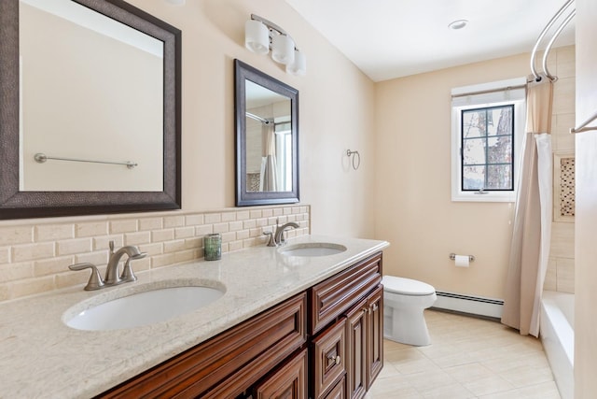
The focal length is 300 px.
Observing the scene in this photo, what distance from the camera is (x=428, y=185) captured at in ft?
10.0

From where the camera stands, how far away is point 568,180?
2.45m

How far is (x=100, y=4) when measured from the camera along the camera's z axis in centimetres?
105

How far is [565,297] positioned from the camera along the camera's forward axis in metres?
2.38

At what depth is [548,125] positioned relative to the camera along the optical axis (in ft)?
8.05

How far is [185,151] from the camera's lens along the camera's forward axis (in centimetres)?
134

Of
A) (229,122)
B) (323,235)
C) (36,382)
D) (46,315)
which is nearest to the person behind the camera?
(36,382)

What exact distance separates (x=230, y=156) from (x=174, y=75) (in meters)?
0.45

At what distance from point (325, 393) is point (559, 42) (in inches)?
123

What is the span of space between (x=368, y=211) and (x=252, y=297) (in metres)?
2.51

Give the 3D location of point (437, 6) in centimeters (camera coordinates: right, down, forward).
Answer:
(91, -127, 197)

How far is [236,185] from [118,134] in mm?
606

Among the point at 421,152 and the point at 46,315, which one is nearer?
the point at 46,315

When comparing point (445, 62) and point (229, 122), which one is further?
point (445, 62)

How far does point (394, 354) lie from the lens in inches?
87.8

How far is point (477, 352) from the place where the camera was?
7.32ft

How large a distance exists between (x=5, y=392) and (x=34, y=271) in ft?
1.82

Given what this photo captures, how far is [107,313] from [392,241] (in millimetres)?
2852

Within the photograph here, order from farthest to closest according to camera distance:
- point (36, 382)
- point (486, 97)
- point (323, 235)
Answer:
1. point (486, 97)
2. point (323, 235)
3. point (36, 382)

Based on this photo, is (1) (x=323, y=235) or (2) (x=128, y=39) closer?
(2) (x=128, y=39)

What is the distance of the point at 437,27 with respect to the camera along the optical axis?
2232 millimetres

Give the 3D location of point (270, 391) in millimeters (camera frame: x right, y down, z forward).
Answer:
(-84, 583, 913)

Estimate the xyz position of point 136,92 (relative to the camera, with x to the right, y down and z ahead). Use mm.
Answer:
(-631, -418, 1167)
